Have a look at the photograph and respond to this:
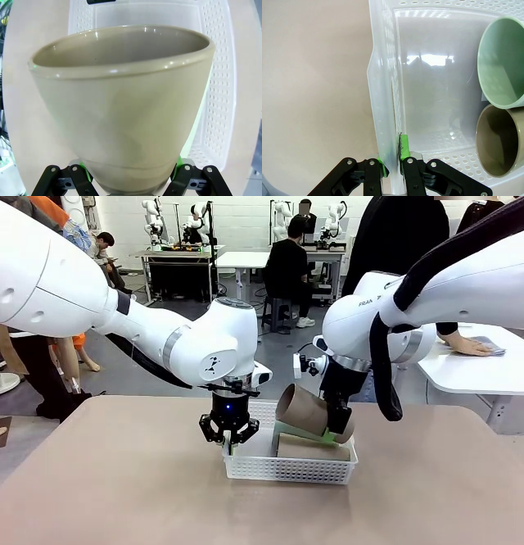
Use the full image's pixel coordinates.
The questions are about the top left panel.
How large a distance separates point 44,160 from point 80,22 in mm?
289

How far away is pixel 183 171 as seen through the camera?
0.293ft

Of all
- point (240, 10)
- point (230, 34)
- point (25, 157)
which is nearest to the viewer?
point (230, 34)

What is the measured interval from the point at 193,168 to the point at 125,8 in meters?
0.26

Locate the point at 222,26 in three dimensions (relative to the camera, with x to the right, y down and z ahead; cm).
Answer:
(12.6, -10.6, 15.7)

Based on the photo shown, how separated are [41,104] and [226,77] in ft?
1.04

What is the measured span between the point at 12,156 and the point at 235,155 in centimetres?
72.8

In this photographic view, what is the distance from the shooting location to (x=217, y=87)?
19.8 centimetres

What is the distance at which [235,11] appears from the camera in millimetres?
208

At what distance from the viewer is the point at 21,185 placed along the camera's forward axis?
1.335 feet

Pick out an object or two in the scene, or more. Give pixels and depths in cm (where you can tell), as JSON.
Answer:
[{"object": "basket", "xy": [216, 81], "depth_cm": 19.7}, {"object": "tan cup", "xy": [123, 114]}]

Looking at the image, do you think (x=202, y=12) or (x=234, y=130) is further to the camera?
(x=234, y=130)

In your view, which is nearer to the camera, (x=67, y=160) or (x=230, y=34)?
(x=230, y=34)

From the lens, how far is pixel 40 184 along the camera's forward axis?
0.236ft

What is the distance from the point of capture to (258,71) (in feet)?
0.73

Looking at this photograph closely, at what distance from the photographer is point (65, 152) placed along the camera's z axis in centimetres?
26.4

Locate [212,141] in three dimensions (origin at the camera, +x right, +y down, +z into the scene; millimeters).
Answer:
(136, 64, 219)

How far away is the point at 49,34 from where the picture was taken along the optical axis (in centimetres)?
23.4
